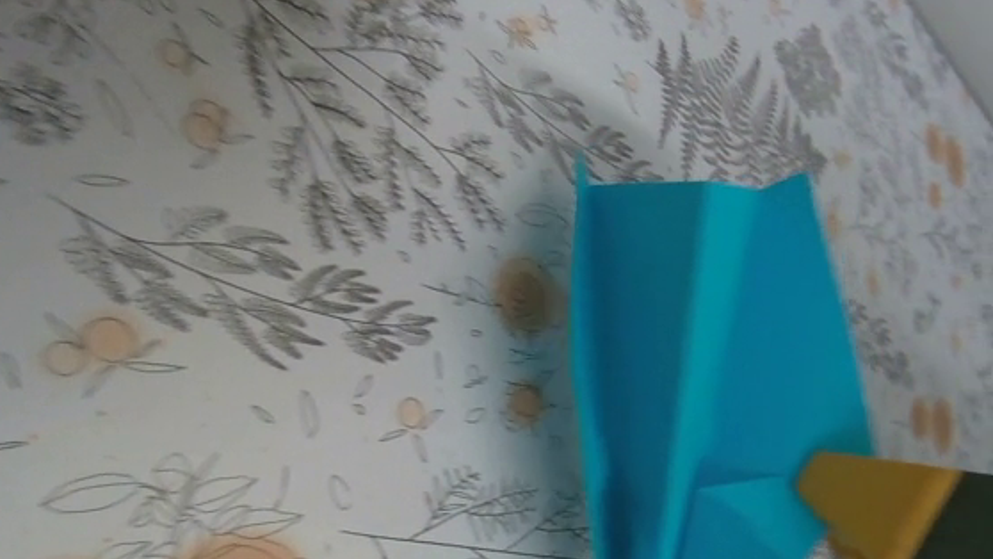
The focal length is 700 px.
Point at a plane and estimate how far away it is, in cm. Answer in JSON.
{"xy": [714, 433], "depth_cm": 21.7}
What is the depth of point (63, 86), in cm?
16.5
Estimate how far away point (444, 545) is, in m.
0.224
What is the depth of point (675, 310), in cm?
20.6
